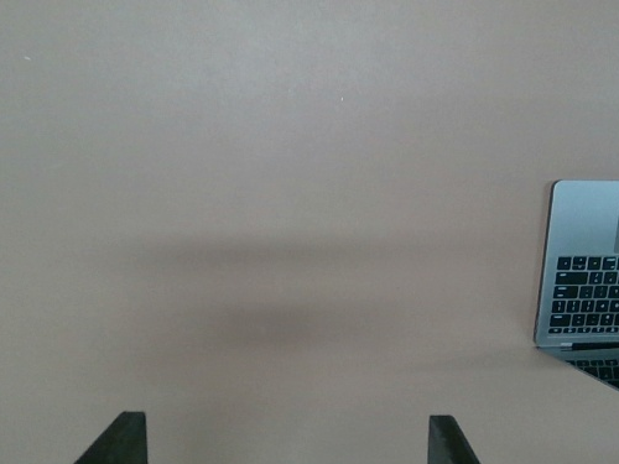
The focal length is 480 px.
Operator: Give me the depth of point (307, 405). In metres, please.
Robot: 0.594 metres
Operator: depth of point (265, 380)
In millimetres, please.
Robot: 585 millimetres
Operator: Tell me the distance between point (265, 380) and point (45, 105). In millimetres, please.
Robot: 395 millimetres
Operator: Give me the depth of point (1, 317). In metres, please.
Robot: 0.555 metres
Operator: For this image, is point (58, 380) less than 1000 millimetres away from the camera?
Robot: Yes
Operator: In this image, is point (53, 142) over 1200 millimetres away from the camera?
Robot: No
